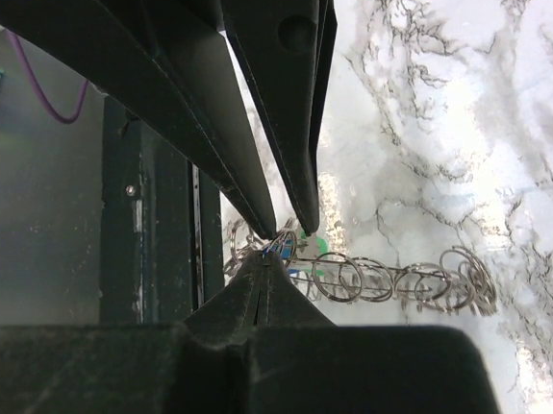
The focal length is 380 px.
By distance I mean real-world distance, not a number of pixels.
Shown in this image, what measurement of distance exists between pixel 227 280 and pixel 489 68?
27.8 cm

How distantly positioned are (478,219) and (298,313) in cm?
23.1

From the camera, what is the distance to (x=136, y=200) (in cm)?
41.8

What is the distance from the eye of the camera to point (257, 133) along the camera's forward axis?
366 mm

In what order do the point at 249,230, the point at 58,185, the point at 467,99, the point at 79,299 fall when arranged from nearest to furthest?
1. the point at 467,99
2. the point at 249,230
3. the point at 79,299
4. the point at 58,185

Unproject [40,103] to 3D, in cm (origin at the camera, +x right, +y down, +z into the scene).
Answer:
(-33.8, -14.9, 54.0)

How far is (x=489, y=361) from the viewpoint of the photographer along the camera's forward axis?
0.248 meters

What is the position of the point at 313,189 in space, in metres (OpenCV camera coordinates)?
(0.012, -0.006, 0.124)

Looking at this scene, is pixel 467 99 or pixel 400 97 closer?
pixel 467 99

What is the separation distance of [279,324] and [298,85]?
5.4 cm

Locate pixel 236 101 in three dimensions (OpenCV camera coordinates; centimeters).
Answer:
(-1.4, -3.6, 12.8)

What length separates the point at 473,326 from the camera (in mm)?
256

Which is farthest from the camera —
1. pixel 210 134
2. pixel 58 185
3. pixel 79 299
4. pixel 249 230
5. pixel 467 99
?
pixel 58 185

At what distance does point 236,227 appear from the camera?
1.170 feet

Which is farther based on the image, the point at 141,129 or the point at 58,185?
the point at 58,185

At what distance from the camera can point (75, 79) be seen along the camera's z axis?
512 mm

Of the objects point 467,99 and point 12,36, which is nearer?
point 467,99

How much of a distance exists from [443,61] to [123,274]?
1.208 ft

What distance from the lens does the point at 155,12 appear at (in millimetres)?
77

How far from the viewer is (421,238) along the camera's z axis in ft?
0.925

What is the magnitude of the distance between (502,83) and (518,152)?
0.055 metres

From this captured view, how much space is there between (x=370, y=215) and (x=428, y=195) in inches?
1.82

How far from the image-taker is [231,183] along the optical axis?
0.383ft
